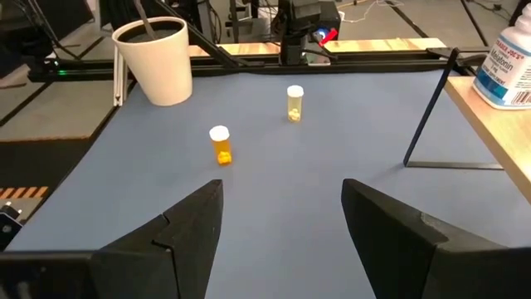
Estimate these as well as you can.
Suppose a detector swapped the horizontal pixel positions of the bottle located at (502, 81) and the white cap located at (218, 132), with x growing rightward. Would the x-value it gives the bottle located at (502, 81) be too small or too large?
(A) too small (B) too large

A

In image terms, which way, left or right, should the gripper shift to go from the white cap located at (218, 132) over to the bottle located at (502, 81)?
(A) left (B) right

B

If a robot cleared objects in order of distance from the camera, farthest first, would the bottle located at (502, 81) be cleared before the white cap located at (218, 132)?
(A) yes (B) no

B

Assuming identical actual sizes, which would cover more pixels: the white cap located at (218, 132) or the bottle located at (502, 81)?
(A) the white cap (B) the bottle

B

